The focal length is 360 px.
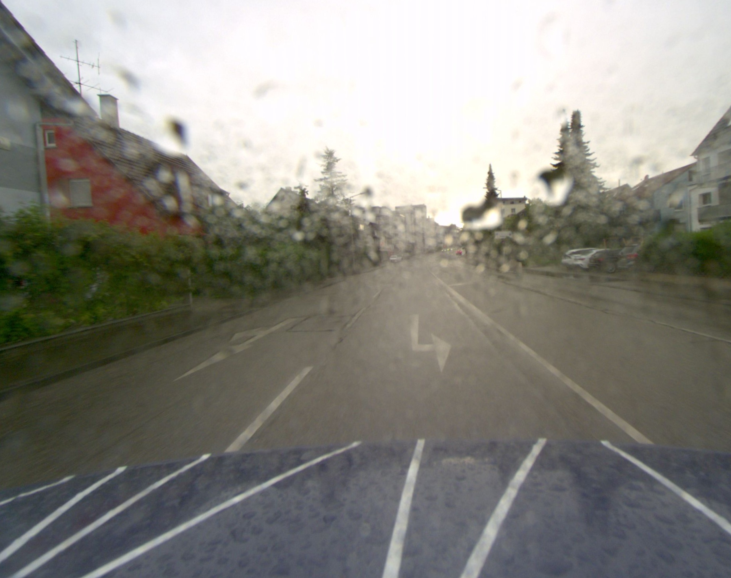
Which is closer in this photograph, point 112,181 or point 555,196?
point 112,181

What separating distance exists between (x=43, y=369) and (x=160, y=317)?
9.71 feet

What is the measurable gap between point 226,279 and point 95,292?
287 inches

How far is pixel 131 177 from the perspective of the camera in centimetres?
1840

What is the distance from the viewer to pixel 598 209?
39.6 metres

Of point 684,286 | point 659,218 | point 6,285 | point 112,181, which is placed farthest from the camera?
point 659,218

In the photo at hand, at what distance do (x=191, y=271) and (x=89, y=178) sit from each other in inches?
439

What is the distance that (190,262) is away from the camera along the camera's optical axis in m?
11.2

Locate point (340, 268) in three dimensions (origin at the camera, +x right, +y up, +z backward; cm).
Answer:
(-220, 228, -3902)

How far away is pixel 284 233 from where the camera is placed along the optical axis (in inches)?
965

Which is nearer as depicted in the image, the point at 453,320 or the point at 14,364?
the point at 14,364

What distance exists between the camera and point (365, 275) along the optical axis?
32.3 metres

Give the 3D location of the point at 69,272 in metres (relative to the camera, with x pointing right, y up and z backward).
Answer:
(-5.68, 0.38, -8.14)

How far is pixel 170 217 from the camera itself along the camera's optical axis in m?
19.2

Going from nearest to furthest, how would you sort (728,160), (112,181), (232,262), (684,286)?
(684,286) < (232,262) < (112,181) < (728,160)

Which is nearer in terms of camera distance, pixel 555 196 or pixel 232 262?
pixel 232 262

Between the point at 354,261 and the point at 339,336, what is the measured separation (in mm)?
32921

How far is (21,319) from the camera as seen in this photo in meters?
7.41

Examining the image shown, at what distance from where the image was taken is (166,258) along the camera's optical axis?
34.6ft

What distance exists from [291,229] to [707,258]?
2193cm

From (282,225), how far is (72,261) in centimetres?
1746

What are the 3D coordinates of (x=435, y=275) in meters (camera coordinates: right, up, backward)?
(6.03, 1.15, -28.96)

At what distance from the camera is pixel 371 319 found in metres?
10.0
